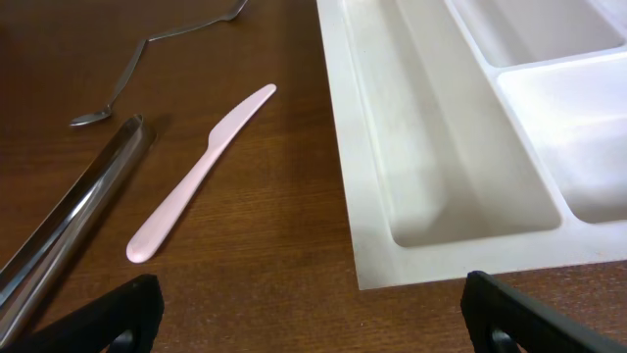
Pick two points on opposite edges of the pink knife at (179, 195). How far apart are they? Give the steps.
Actual span: about 16.4 cm
Endpoints: (131, 261), (257, 91)
Span in the image = sqrt((257 - 131)^2 + (261 - 91)^2) = 212 px
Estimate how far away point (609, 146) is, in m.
0.204
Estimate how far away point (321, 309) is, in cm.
18.1
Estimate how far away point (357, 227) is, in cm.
15.7
